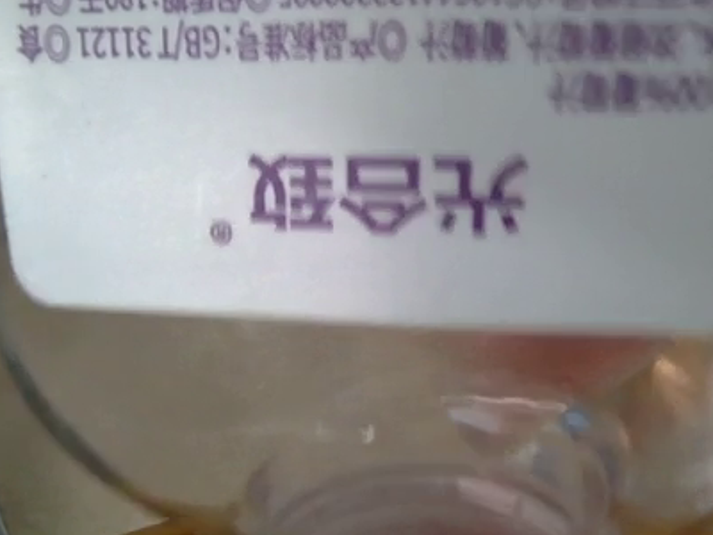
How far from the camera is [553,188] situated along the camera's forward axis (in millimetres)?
49

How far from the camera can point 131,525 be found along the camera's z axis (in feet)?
1.40

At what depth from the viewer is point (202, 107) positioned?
0.174 ft

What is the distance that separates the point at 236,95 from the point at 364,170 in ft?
0.04

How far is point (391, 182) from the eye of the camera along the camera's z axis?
5.1 cm

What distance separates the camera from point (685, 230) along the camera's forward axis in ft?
0.16

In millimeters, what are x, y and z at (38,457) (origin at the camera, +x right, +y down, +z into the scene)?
(-213, 128, 486)

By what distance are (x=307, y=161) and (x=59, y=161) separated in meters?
0.02

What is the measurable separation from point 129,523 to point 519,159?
0.44 m

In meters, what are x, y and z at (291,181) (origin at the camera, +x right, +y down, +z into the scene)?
(-0.005, -0.006, 0.052)

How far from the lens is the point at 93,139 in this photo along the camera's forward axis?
0.180 feet

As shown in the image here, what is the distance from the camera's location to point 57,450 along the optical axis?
48.3 cm

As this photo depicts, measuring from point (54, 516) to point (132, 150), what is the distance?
0.47 meters

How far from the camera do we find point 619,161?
0.160 ft

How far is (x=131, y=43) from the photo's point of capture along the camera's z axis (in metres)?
0.05

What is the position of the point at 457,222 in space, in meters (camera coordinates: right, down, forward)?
(0.007, -0.003, 0.051)
